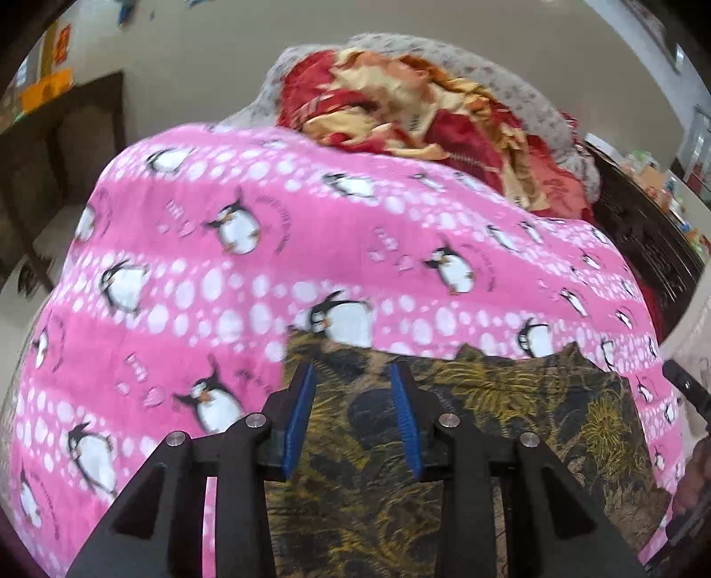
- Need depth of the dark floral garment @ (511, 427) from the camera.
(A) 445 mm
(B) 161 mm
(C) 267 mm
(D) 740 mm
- (B)
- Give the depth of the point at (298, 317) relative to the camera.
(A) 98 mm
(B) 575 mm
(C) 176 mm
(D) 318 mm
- (C)
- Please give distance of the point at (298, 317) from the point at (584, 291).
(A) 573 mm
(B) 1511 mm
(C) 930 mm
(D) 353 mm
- (D)
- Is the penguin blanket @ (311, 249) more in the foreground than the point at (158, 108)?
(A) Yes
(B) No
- (A)
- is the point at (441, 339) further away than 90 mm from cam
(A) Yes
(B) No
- (A)
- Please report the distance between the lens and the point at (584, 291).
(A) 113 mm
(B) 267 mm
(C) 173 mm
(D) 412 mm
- (B)
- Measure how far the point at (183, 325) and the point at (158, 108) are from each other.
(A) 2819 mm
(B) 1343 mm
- (B)
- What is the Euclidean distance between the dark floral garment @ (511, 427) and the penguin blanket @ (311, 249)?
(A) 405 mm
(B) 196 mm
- (B)
